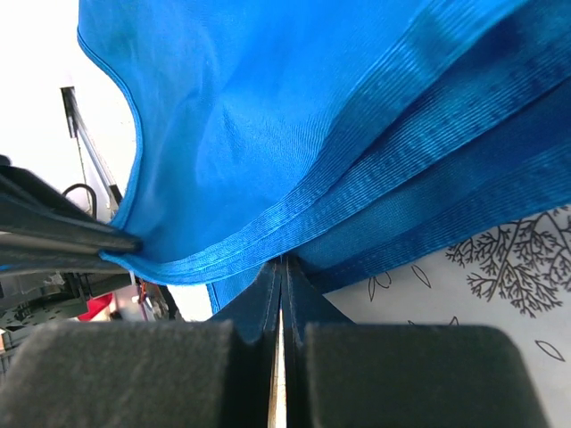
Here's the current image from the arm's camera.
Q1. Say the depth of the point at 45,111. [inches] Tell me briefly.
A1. It's roughly 21.4in from the lens.

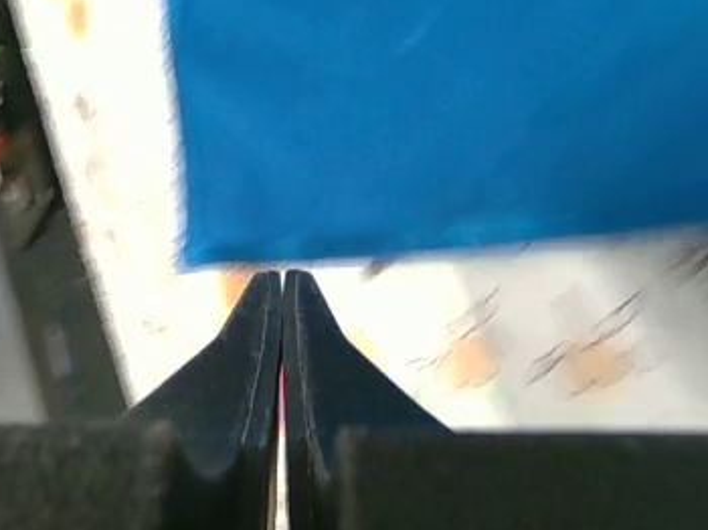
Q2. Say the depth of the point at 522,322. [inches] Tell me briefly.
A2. It's roughly 7.6in from the lens.

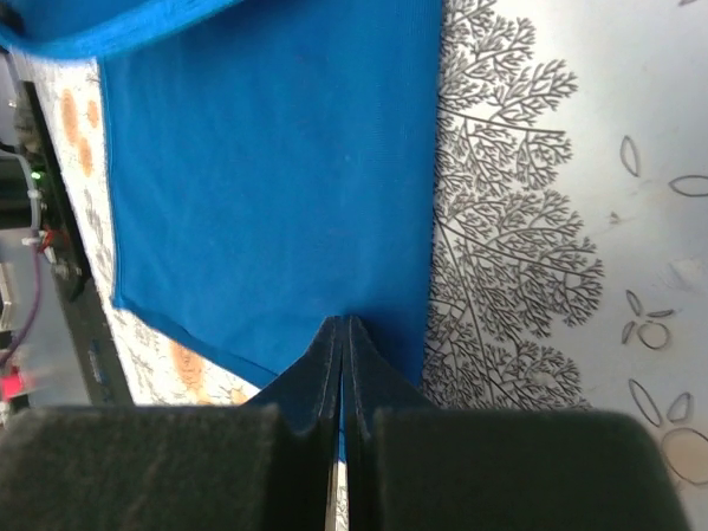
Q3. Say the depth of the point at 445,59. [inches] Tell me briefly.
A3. It's roughly 4.6in from the lens.

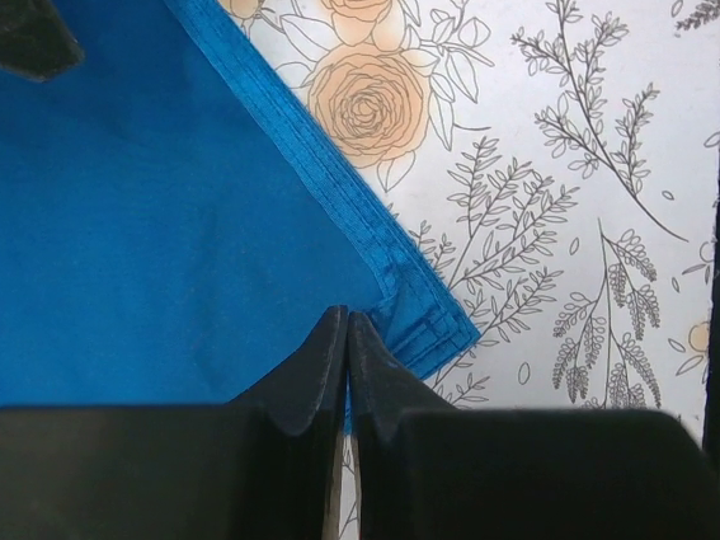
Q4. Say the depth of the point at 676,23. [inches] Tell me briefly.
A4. It's roughly 6.1in from the lens.

